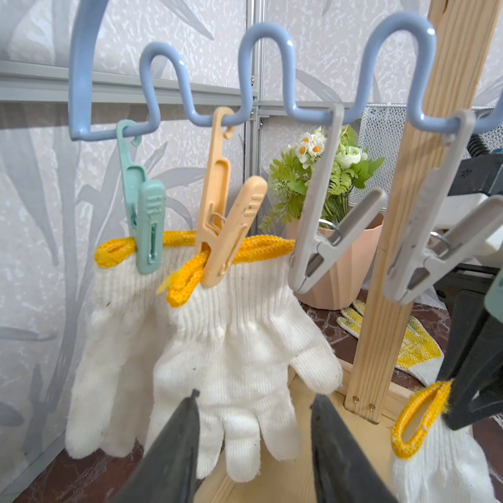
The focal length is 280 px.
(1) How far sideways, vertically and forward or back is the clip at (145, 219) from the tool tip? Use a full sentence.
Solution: Measured from the fingertips in the gripper frame, the clip at (145, 219) lies 51 mm to the left, 41 mm up and 62 mm forward.
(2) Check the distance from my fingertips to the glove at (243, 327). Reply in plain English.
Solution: Straight-line range from the fingertips to the glove at (243, 327): 84 mm.
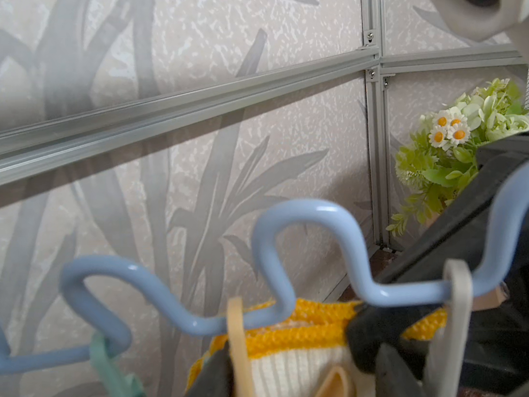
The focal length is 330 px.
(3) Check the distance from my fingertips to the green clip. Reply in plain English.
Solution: Straight-line range from the fingertips to the green clip: 48 mm.
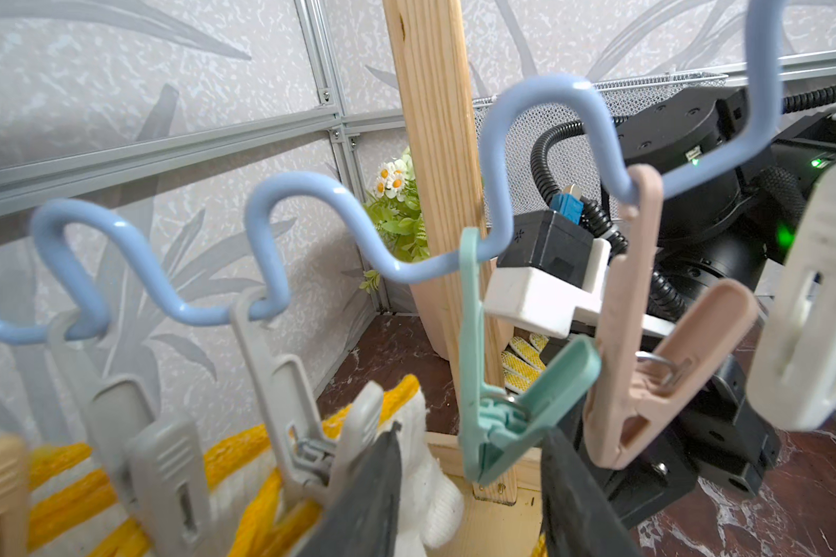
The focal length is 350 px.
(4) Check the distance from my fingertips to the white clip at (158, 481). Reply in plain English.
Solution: Straight-line range from the fingertips to the white clip at (158, 481): 81 mm.
